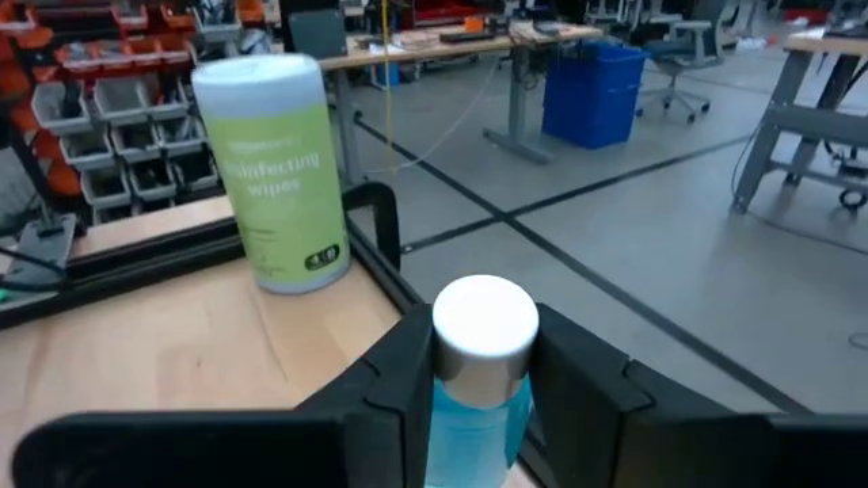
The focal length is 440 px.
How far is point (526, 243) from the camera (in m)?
2.05
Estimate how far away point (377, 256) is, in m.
0.47
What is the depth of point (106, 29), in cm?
163.3
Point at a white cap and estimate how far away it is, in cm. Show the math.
Position in the image: (486, 317)
Edges: (485, 275), (485, 407)
Size in pixels = 407 − 275 = 132 px
Real size ≈ 2.9 cm
Depth = focal length × real size ÷ size in pixels = 440 × 2.9 ÷ 132 = 9.7 cm
